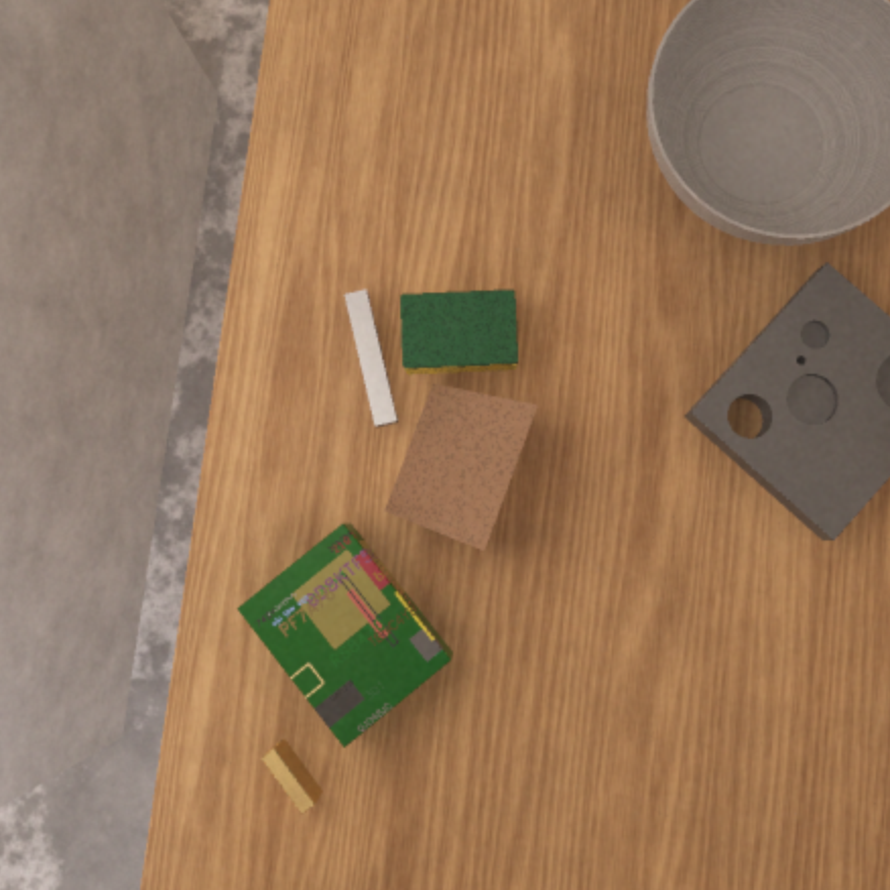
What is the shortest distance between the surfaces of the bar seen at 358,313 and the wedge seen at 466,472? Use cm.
About 1.5cm.
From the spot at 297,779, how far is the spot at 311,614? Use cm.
About 12.4cm.
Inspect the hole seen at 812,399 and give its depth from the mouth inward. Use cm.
About 0.8cm.
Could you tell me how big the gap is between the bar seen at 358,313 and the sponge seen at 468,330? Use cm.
About 1.5cm.
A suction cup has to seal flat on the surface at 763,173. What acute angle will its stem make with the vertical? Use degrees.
About 0°.
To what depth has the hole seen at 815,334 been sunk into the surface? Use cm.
About 0.7cm.
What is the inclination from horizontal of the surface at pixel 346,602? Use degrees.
About 0°.
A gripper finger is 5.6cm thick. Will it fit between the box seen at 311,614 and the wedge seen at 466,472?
No.
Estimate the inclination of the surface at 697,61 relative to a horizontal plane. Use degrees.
About 47°.
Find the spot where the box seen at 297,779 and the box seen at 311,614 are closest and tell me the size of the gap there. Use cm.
About 4.3cm.
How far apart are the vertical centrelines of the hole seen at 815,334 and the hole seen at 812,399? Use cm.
About 5.2cm.
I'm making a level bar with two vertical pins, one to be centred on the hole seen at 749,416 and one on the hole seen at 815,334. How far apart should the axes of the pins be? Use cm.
About 8.4cm.
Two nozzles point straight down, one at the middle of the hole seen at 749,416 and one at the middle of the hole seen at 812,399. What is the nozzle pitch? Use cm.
About 5.1cm.
